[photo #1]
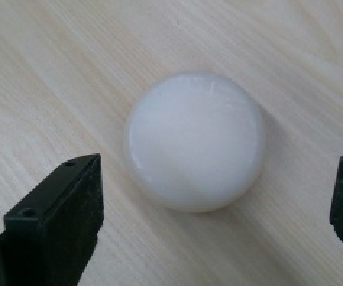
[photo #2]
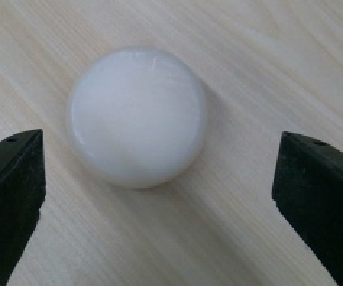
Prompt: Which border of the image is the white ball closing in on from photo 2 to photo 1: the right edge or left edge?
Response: right edge

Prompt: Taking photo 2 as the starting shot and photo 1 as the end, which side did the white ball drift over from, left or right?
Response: left

